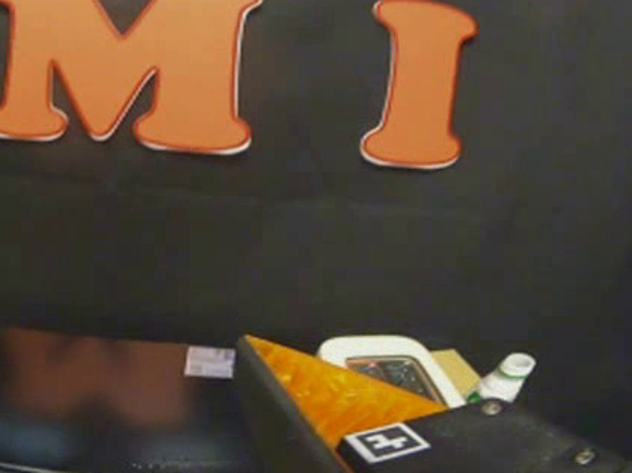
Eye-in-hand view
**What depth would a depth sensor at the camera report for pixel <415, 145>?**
Pixel <415, 145> sits about 61.5 centimeters away.

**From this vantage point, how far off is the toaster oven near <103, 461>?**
I'd say 29.9 centimeters.

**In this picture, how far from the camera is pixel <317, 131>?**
I'd say 57.9 centimeters.

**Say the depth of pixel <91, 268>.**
Looks like 58.3 centimeters.

